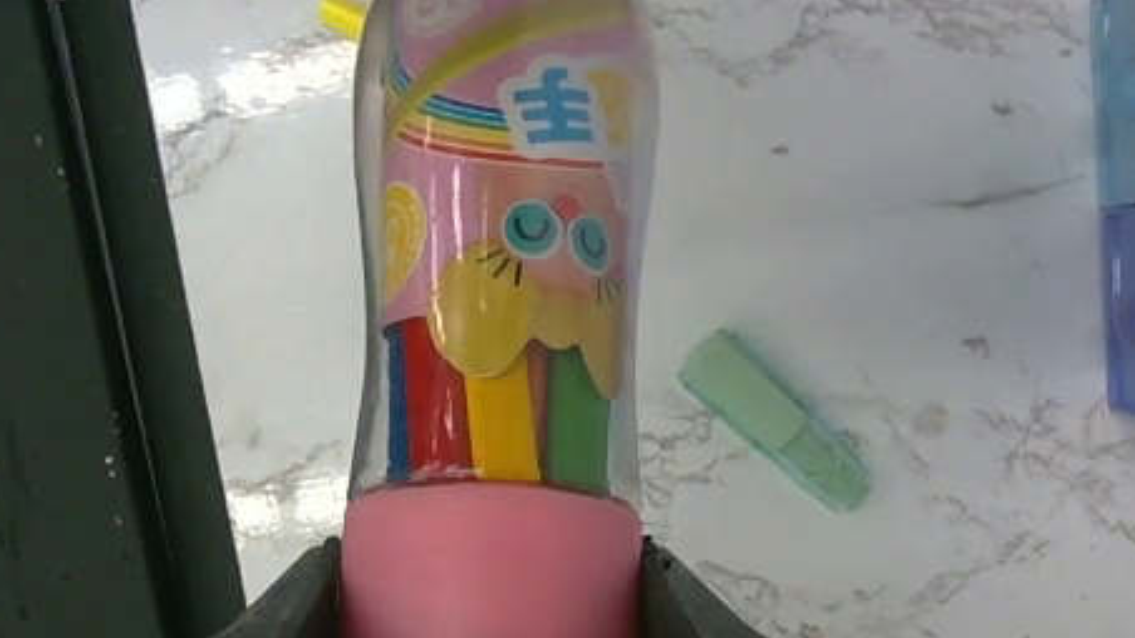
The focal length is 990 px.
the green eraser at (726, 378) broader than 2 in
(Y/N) N
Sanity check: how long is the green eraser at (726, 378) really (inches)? around 3.4 in
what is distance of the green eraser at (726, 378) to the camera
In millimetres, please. around 362 mm
